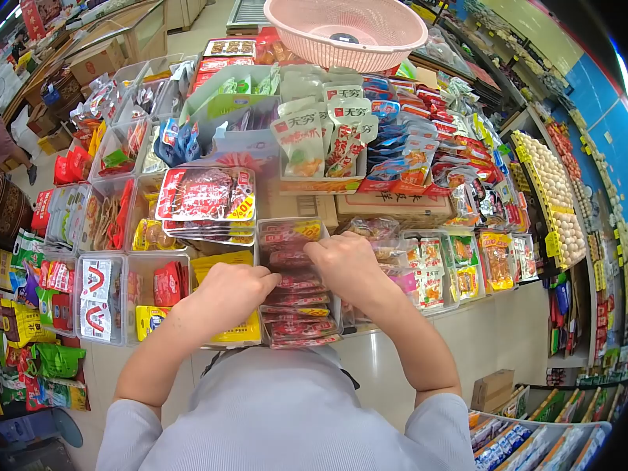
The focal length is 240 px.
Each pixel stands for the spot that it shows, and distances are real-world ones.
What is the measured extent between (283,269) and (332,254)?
0.163 meters

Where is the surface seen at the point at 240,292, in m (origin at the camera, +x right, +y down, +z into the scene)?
(-0.083, 0.065, 0.261)

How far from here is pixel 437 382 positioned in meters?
0.276

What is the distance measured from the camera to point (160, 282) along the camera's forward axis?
44.5 centimetres

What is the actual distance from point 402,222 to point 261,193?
308 millimetres

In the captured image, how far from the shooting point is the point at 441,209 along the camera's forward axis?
482 mm

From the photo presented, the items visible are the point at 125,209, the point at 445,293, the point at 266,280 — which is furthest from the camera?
the point at 445,293

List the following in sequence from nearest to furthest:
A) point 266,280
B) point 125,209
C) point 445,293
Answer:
point 266,280
point 125,209
point 445,293

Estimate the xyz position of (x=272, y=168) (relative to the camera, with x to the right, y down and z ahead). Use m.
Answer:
(-0.072, -0.119, 0.411)

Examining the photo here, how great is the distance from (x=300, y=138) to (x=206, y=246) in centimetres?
30.4

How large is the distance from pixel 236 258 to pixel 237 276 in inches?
6.53

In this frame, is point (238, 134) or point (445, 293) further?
point (445, 293)

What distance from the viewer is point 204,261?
1.337 ft

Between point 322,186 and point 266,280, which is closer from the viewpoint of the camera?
point 266,280

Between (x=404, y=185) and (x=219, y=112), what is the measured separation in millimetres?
359

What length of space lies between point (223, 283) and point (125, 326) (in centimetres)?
31.0

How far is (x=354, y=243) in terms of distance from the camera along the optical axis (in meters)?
0.305

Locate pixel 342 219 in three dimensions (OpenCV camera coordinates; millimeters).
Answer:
(52, -30, 435)

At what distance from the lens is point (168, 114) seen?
0.516 metres

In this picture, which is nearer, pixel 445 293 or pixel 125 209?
pixel 125 209

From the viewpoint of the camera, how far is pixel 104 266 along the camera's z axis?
1.225 feet

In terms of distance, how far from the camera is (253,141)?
32.2cm

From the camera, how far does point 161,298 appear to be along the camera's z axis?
0.444m
